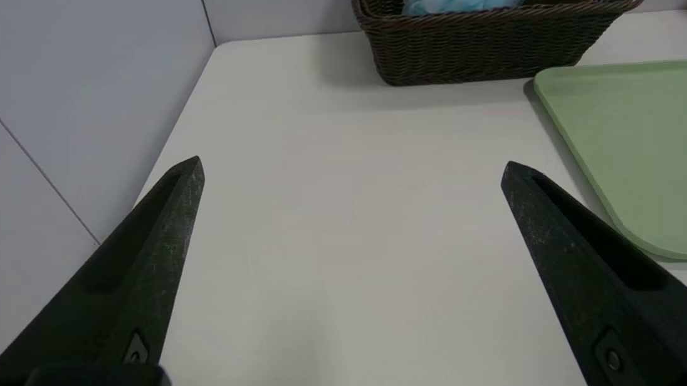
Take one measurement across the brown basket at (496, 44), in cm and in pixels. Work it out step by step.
Actual size ≈ 27.4 cm
Edges: (359, 22), (635, 7)
Size in the image = √((635 − 359)² + (22 − 7)²) = 276 px
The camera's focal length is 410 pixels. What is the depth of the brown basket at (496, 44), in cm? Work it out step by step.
Distance from the camera = focal length × actual size ÷ size in the image = 410 × 27.4 ÷ 276 = 40.7 cm
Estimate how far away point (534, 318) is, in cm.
27.8
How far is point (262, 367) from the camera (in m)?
0.275
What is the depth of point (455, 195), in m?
0.367
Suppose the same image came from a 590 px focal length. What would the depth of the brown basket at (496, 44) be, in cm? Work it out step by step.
Distance from the camera = focal length × actual size ÷ size in the image = 590 × 27.4 ÷ 276 = 58.6 cm
